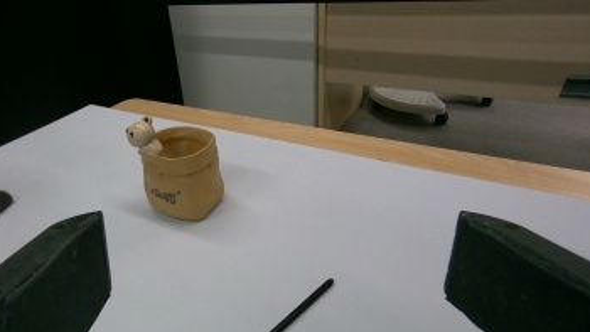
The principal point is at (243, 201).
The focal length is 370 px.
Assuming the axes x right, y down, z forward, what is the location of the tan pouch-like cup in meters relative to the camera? (-0.059, -0.028, 0.348)
